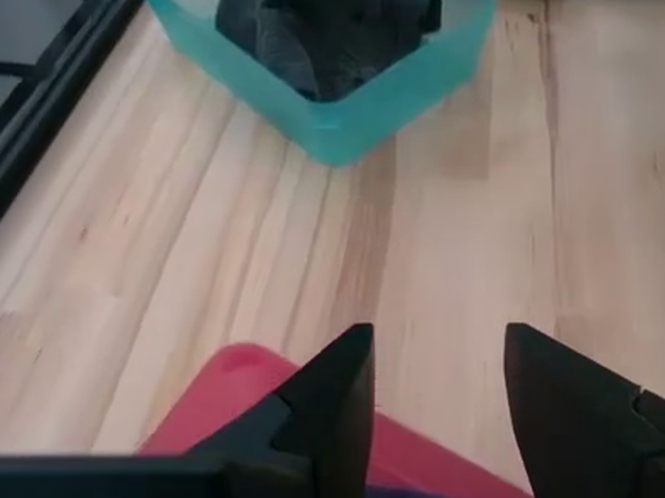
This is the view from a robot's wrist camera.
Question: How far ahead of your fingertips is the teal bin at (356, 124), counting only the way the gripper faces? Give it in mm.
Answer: 306 millimeters along the approach axis.

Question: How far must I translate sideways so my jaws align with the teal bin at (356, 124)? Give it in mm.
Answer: From here, 37 millimeters to the left.

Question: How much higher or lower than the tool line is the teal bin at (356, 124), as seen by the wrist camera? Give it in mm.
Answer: Approximately 11 millimeters up.

